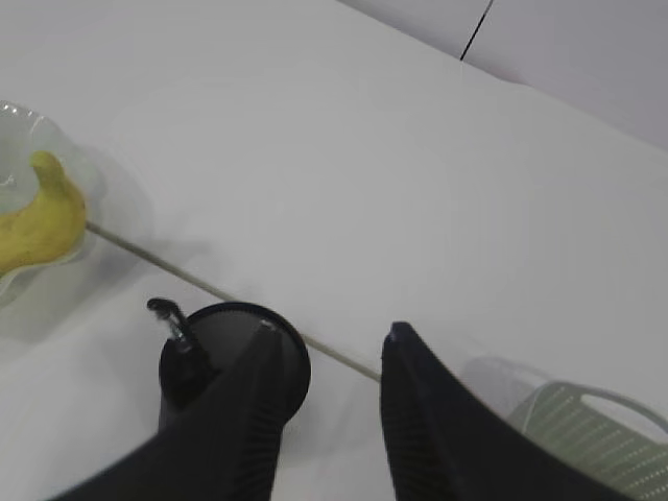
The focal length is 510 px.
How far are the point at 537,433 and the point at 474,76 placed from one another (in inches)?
21.64

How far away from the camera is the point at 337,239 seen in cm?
50.1

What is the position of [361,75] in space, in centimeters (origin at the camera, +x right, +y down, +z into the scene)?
(3.6, -21.2, 70.2)

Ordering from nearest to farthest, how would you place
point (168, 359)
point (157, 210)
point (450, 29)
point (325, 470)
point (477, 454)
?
1. point (477, 454)
2. point (168, 359)
3. point (325, 470)
4. point (157, 210)
5. point (450, 29)

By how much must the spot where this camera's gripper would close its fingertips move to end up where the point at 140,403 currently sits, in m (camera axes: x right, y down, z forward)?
(-0.134, 0.094, 0.235)

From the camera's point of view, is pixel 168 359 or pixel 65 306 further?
pixel 65 306

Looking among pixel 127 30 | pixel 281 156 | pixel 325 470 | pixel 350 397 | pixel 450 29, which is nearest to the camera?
pixel 325 470

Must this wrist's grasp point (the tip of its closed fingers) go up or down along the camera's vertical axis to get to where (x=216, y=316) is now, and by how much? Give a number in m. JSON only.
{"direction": "down", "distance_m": 0.027}

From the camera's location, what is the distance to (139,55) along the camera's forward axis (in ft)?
1.99

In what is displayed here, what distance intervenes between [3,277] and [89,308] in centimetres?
6.1

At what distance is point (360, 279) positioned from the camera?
47.8 centimetres

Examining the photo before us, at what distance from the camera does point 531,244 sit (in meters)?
0.57

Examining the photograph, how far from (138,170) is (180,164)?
40 millimetres

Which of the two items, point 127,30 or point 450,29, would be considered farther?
point 450,29

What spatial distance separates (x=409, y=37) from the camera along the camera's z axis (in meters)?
0.81

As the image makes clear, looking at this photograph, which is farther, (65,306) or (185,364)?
(65,306)

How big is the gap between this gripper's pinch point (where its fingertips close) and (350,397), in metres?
0.30

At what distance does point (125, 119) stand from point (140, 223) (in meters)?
0.14

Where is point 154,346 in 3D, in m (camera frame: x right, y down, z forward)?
(-0.135, 0.086, 0.386)

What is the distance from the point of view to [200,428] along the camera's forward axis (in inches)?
2.99

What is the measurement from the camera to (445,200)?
579mm

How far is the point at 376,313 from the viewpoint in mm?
457

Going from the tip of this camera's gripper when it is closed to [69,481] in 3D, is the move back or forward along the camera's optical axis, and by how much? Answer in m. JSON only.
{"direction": "forward", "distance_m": 0.196}

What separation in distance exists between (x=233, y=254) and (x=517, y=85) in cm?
55.6

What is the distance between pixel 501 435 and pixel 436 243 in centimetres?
46.6

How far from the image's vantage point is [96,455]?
330 mm

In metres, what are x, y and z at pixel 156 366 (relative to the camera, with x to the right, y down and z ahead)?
(-0.131, 0.099, 0.376)
